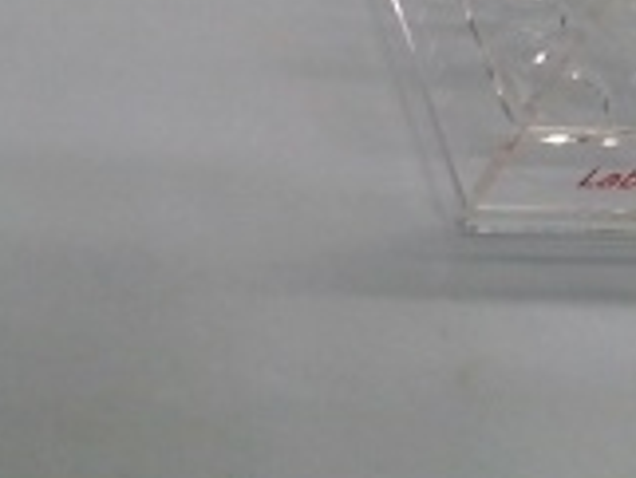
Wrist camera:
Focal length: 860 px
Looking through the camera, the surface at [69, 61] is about 0.201 metres away.
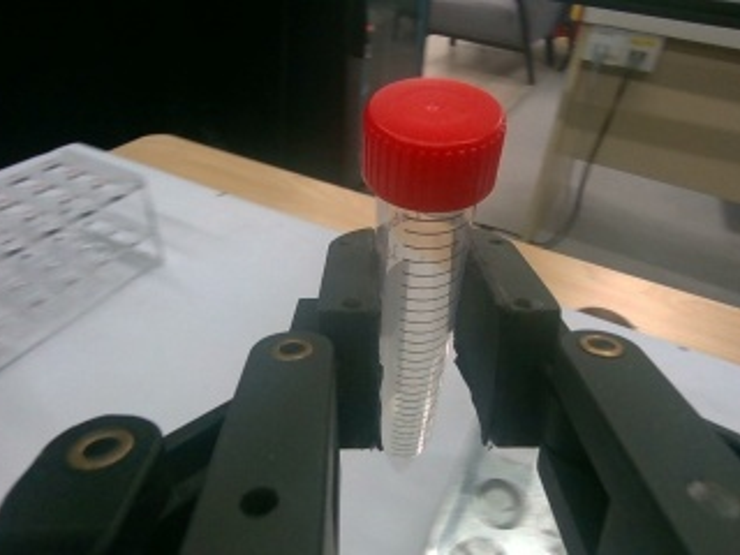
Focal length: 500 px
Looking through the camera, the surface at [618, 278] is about 0.432 metres away.
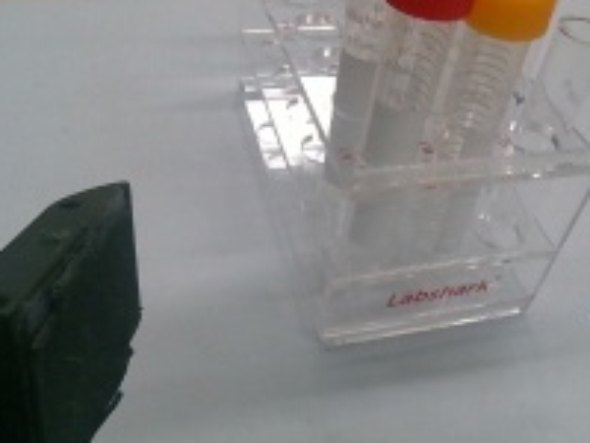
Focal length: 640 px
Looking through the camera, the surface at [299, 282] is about 0.235 metres away.
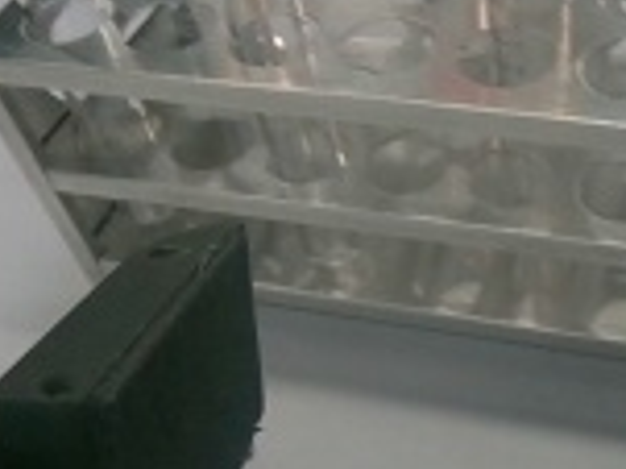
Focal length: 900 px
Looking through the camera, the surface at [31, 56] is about 0.196 metres away.
